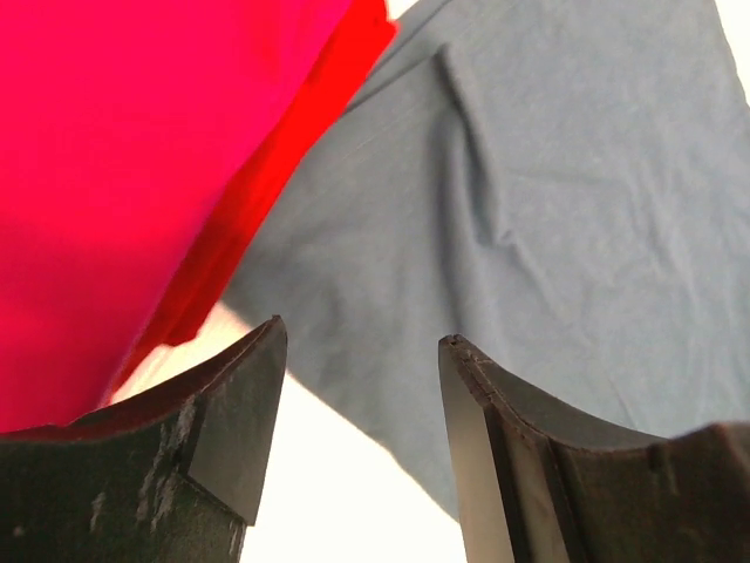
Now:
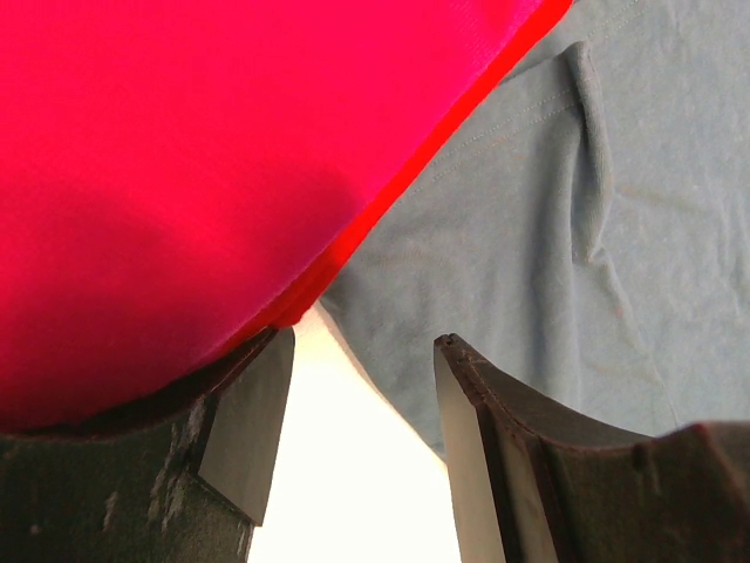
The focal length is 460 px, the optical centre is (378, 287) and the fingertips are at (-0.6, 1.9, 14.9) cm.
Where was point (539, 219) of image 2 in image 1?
[441, 209]
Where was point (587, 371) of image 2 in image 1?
[513, 346]
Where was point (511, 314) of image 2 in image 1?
[428, 302]
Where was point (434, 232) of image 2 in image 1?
[334, 235]
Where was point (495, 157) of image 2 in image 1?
[388, 157]
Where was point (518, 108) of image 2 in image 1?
[403, 108]
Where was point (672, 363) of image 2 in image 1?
[600, 327]
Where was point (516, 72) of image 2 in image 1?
[394, 74]
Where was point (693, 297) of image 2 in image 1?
[612, 263]
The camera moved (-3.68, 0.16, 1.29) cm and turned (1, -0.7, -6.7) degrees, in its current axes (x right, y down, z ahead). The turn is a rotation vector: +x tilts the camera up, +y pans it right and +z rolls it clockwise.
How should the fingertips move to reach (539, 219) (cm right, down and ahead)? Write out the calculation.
Match in image 1: (441, 209)
Lens distortion: small
Without the rotation = (441, 209) rotated by (-1, 0.7, 6.7) degrees = (455, 225)
Parallax in x = 455 - 539 = -84 px
Pixels from centre = 455 - 378 = 77 px
Depth = (focal length * move right - pixels from centre * move ahead) / parallax = (460 * (-3.68) - 77 * 1.29) / (-84) = (-1692.8 - 99.33) / (-84) = -1792.13 / (-84) = 21.3 cm
Right of the camera = (x - centre x) * depth / focal length = (539 - 378) * 21.3 / 460 = 7.5 cm
Down from the camera = (y - centre y) * depth / focal length = (219 - 287) * 21.3 / 460 = -3.1 cm
Offset = (right, down, depth) - fingertips = (7.5, -3.1, 21.3) - (-0.6, 1.9, 14.9) = (8.1, -5.0, 6.4) cm
Would closing now pinch that exact spot? no
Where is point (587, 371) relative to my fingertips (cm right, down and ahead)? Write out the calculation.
Match in image 1: (513, 346)
Lens distortion: small
Without the rotation = (513, 346) rotated by (-1, 0.7, 6.7) degrees = (511, 370)
Parallax in x = 511 - 587 = -76 px
Pixels from centre = 511 - 378 = 133 px
Depth = (focal length * move right - pixels from centre * move ahead) / parallax = (460 * (-3.68) - 133 * 1.29) / (-76) = (-1692.8 - 171.57) / (-76) = -1864.37 / (-76) = 24.5 cm
Right of the camera: about 11.3 cm
Down from the camera: about 4.5 cm
Offset = (right, down, depth) - fingertips = (11.3, 4.5, 24.5) - (-0.6, 1.9, 14.9) = (11.9, 2.6, 9.6) cm
Would closing now pinch that exact spot? no
